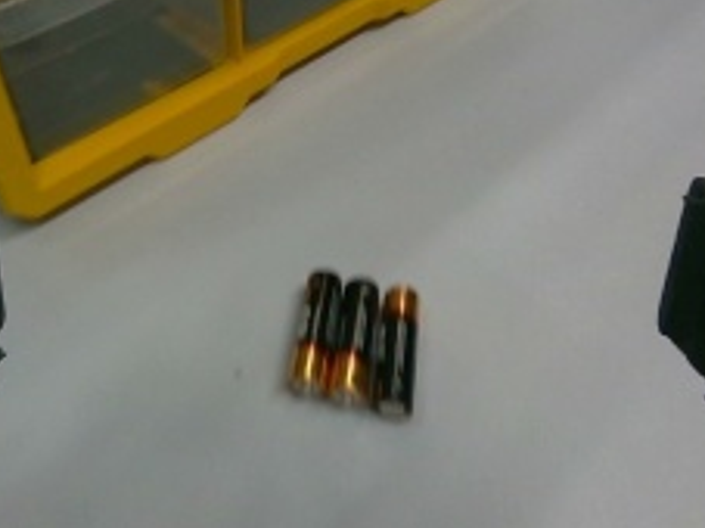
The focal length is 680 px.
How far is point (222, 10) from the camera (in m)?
0.322
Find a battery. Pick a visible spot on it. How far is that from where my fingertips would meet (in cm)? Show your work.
Where the fingertips would meet: at (324, 219), depth ≈ 11.4 cm
Battery: at (395, 343), depth ≈ 24.3 cm
Forward = object depth - fingertip depth = 24.3 - 11.4 = 12.9 cm
Right of the fingertips ≈ 3.7 cm
Down from the fingertips ≈ 5.3 cm
Straight-line distance = √(forward² + right² + down²) = √(12.9² + 3.7² + 5.3²) = 14.4 cm
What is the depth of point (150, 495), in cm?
21.9
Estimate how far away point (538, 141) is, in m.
0.338
